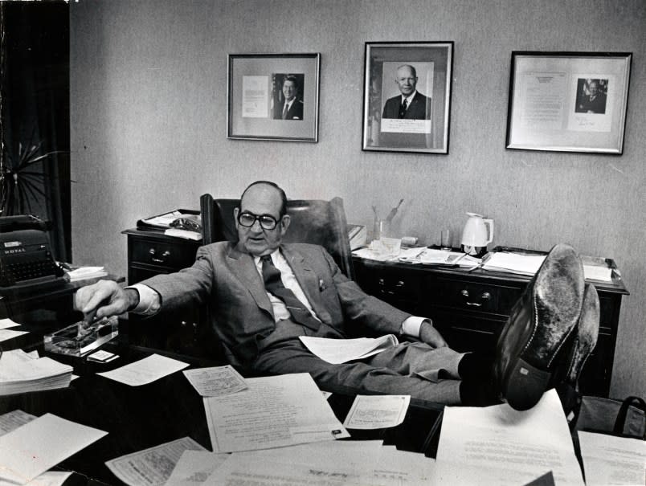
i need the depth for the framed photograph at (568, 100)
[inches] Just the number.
132.9
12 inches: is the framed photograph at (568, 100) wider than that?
yes
